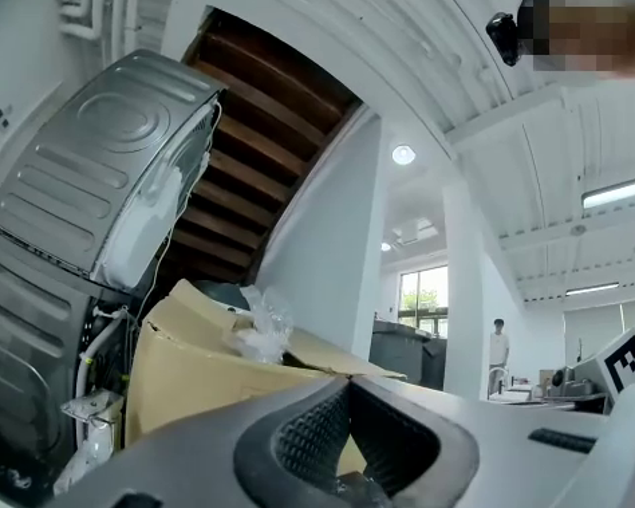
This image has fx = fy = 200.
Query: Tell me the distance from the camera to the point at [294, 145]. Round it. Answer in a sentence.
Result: As far as I can tell, the point at [294, 145] is 1.6 m from the camera.
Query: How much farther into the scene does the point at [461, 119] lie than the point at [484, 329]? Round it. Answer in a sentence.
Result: The point at [461, 119] sits deeper in the scene than the point at [484, 329], by 0.4 m.
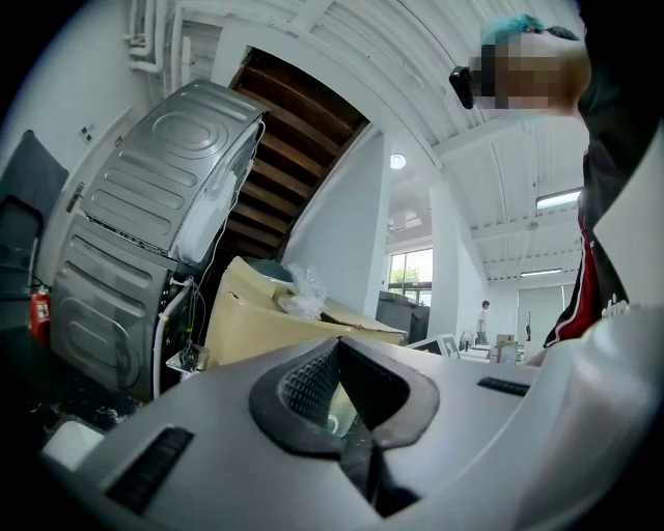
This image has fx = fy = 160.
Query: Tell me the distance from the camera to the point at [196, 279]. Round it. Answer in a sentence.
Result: As far as I can tell, the point at [196, 279] is 0.6 m from the camera.
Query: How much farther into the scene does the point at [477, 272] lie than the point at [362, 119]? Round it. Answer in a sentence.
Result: The point at [477, 272] sits deeper in the scene than the point at [362, 119], by 2.2 m.
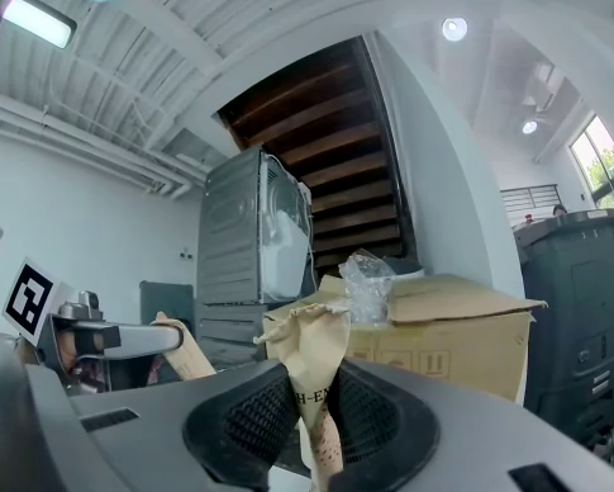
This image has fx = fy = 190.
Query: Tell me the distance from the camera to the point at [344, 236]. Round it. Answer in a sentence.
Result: As far as I can tell, the point at [344, 236] is 2.2 m from the camera.
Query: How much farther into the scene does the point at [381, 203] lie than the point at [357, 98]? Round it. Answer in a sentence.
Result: The point at [381, 203] sits deeper in the scene than the point at [357, 98], by 0.6 m.
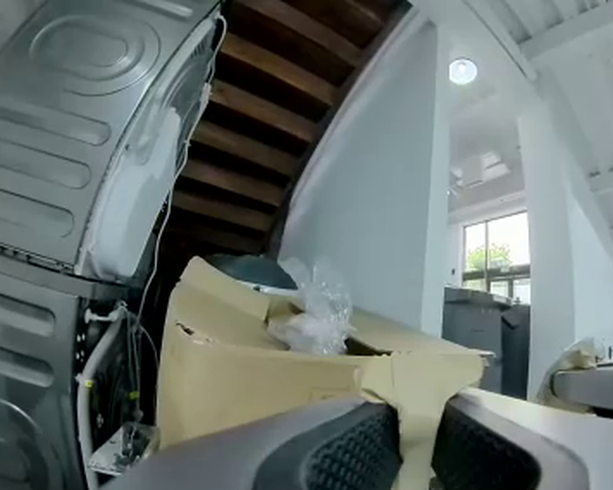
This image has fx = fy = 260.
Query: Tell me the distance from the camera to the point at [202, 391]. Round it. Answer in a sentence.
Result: As far as I can tell, the point at [202, 391] is 0.3 m from the camera.
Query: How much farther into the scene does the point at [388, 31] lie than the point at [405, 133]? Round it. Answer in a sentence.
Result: The point at [388, 31] sits deeper in the scene than the point at [405, 133], by 0.2 m.
